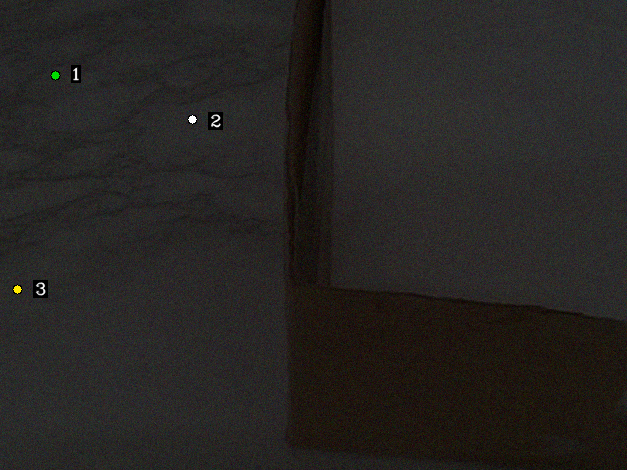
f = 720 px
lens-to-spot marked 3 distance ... 19.4 cm
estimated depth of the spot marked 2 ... 24.4 cm
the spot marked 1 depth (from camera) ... 26.2 cm
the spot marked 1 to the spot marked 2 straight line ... 5.9 cm
